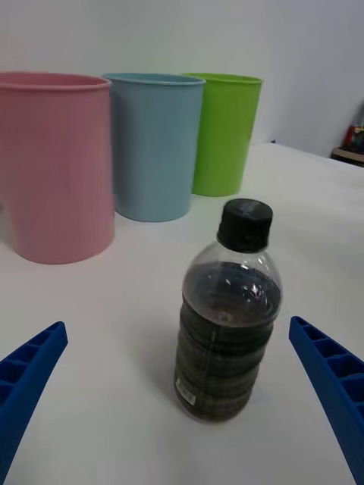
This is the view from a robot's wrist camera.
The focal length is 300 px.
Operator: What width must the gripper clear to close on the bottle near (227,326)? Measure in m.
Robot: The physical width of the bottle near (227,326) comes out to 0.065 m.
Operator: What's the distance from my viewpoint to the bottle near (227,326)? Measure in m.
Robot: From the viewpoint of this photo, the bottle near (227,326) is 0.186 m away.
